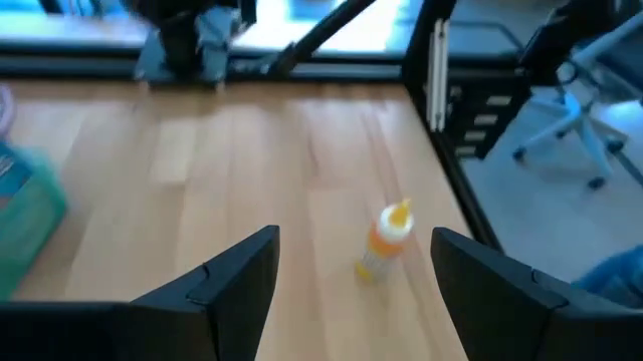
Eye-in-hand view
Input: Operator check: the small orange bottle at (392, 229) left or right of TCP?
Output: right
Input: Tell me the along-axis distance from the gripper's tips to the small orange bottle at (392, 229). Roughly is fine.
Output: about 14 cm
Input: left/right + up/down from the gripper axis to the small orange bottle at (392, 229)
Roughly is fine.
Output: right 4 cm and down 7 cm
